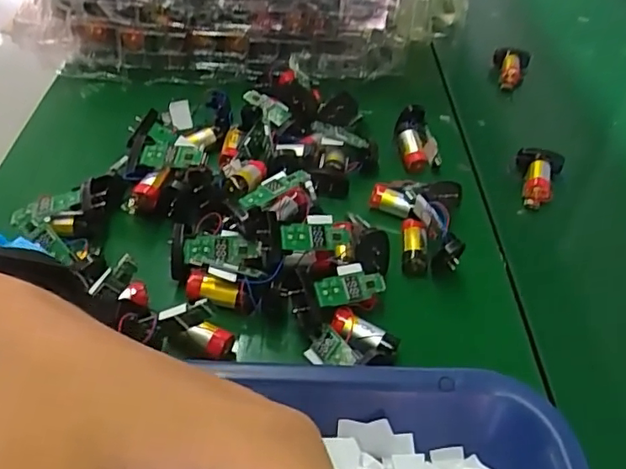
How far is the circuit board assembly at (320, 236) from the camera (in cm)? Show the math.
Endpoints: (280, 236), (350, 231)
Physical size ≈ 4.0 cm
Size in pixels = sqrt((350 - 280)^2 + (236 - 231)^2) = 70 px
Focal length ≈ 560 px
Distance from the camera = focal length * physical size / size in pixels = 560 * 4.0 / 70 = 32.0 cm
